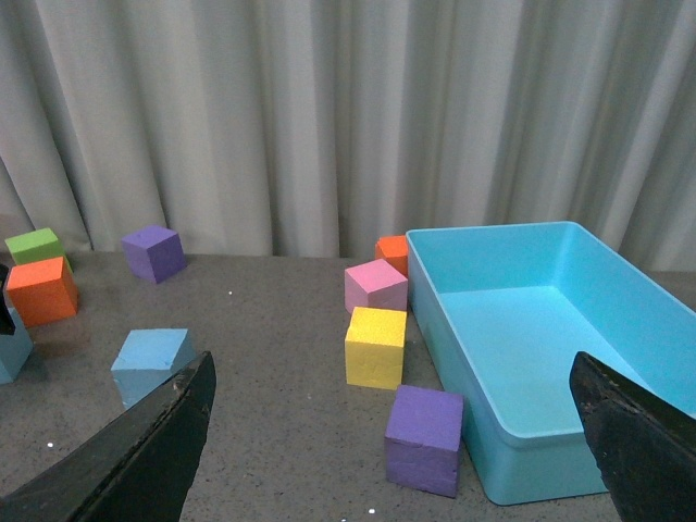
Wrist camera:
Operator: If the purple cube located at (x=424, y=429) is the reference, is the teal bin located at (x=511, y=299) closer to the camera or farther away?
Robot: Farther
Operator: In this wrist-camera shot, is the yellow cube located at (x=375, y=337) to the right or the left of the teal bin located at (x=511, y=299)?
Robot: Left
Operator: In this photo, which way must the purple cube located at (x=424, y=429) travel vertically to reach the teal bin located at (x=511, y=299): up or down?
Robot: Up
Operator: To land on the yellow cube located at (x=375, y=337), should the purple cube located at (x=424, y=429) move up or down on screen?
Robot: Up
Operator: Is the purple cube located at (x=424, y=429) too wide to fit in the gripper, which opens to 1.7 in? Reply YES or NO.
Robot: YES
